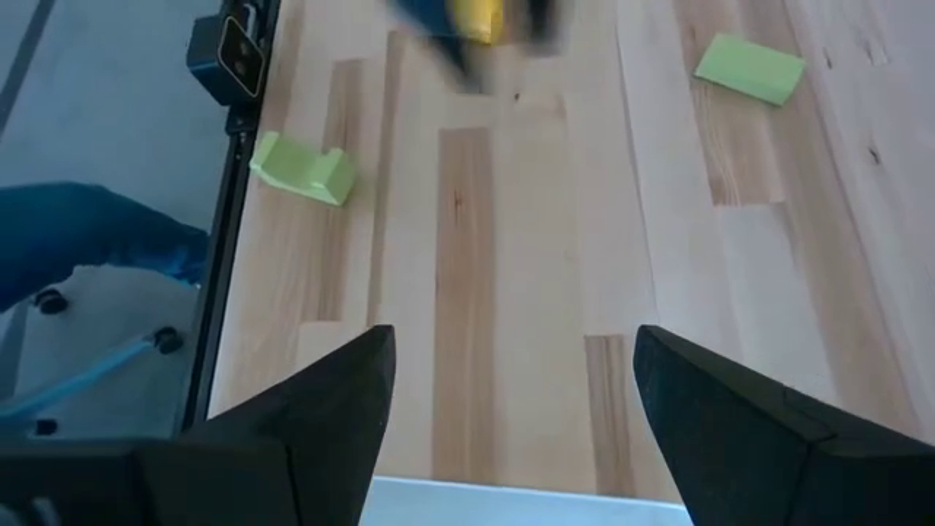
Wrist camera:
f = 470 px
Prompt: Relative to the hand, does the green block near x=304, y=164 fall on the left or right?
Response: Pretty sure it's left.

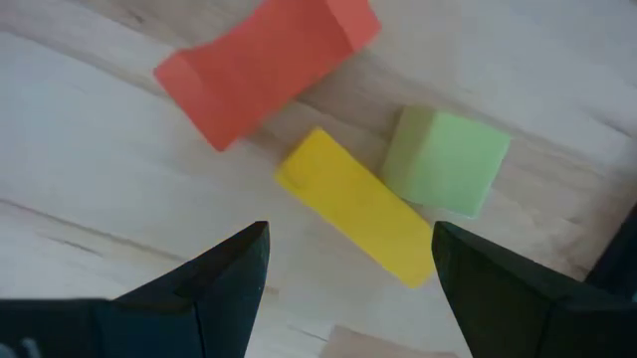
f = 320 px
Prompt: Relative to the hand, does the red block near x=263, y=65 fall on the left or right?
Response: Pretty sure it's left.

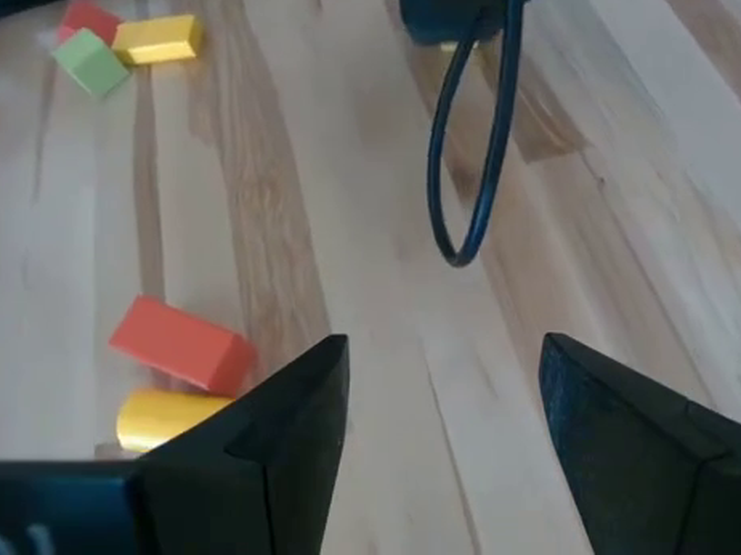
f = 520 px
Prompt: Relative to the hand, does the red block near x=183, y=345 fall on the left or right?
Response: Pretty sure it's left.

